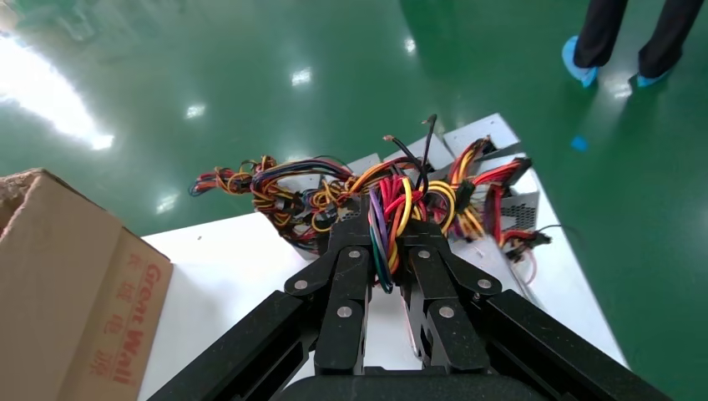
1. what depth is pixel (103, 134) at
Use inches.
88.1 inches
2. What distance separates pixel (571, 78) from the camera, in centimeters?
153.8 centimeters
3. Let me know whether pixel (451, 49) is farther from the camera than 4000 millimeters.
nope
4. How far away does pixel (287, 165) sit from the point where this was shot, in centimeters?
49.9 centimeters
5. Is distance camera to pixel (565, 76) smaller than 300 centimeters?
yep
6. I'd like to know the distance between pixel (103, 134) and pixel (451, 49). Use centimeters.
211.6 centimeters
